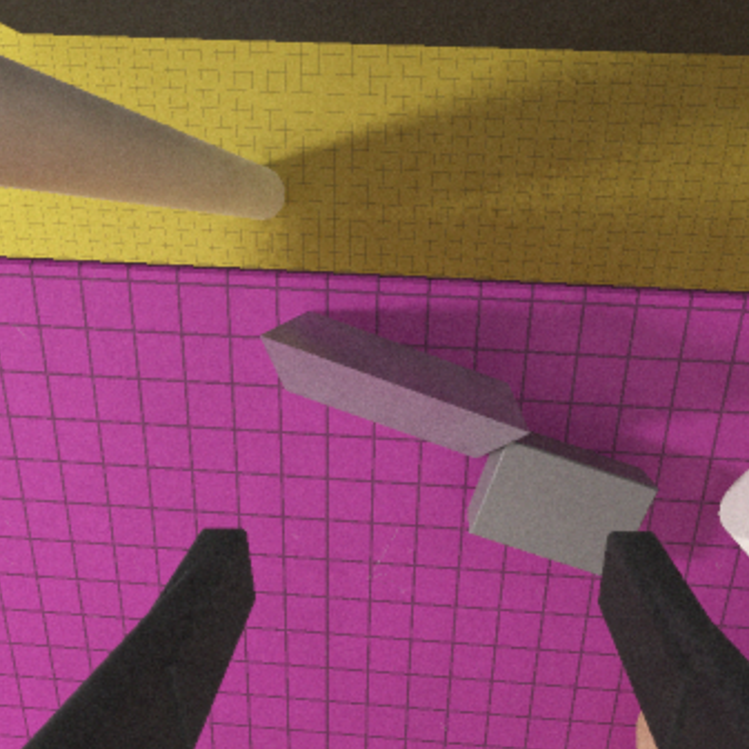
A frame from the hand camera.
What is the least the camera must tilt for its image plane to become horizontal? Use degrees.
14
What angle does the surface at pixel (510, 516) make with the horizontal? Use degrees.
0
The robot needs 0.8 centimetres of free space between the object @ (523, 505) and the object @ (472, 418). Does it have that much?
No.
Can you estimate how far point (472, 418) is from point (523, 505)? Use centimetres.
6.7
